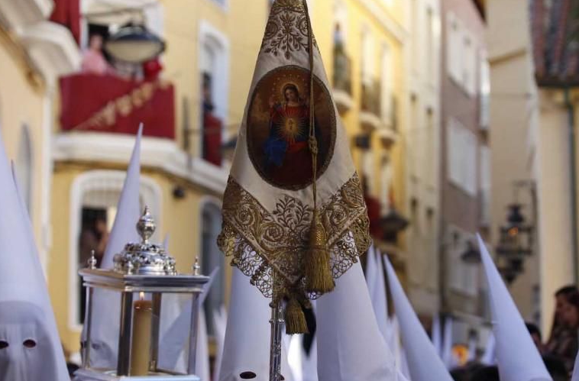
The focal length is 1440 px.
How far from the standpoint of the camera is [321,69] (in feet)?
16.8

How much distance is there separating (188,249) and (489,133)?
1736cm

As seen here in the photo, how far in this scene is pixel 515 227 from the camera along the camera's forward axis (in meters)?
22.2

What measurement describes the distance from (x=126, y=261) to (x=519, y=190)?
29.8 meters

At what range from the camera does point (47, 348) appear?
5061mm

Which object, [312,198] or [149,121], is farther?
[149,121]

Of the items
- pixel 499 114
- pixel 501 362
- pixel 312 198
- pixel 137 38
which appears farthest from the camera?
pixel 499 114

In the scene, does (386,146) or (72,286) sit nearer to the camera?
(72,286)

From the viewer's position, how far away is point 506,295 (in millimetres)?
7886

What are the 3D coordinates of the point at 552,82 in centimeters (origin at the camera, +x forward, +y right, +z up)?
(1780, 326, 134)

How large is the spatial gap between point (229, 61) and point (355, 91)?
7301 millimetres

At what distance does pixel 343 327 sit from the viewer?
5720mm

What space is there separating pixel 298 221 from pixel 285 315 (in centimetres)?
33

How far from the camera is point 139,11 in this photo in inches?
723

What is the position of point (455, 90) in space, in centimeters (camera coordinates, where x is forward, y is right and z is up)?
(4274, 493, 297)

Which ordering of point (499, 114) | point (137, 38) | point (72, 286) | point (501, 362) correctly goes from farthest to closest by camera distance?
point (499, 114) → point (72, 286) → point (137, 38) → point (501, 362)

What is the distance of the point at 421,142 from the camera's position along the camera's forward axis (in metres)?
39.2

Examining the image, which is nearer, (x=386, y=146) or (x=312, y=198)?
(x=312, y=198)

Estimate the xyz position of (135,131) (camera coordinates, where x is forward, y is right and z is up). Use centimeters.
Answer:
(2252, -239, 91)

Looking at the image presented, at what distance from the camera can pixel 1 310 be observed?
500 centimetres

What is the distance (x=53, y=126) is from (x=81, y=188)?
106 cm

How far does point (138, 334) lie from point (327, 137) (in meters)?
1.06

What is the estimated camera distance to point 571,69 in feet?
58.3
